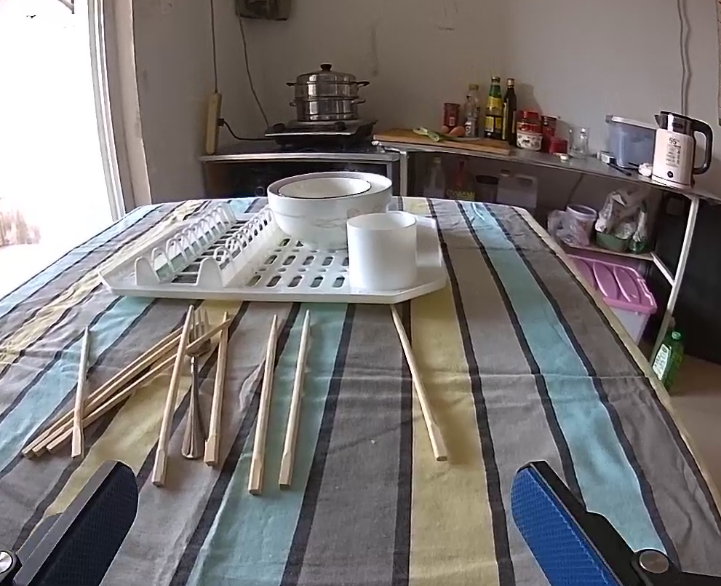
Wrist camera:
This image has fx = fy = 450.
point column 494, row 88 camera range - 1.57 m.
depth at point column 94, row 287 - 0.47 m.
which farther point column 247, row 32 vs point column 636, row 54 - Point column 247, row 32.
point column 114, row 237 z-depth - 0.65 m.
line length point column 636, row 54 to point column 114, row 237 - 1.89 m.
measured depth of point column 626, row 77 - 1.41 m.
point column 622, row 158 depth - 1.38 m.
